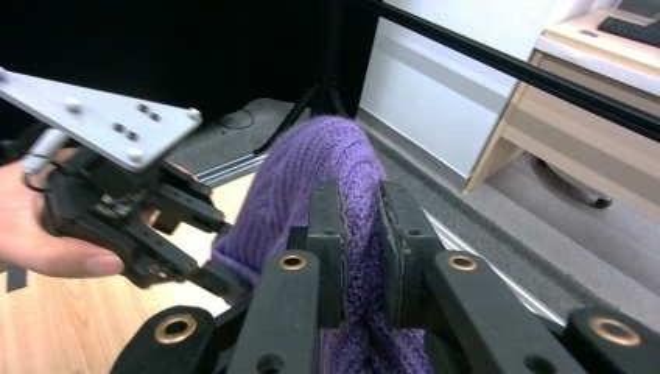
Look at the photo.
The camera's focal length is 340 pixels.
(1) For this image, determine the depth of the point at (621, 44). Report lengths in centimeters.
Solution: 104.0 centimetres.
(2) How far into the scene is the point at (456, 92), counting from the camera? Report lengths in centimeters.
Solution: 140.9 centimetres.
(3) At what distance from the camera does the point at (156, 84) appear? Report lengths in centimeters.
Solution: 140.8 centimetres.
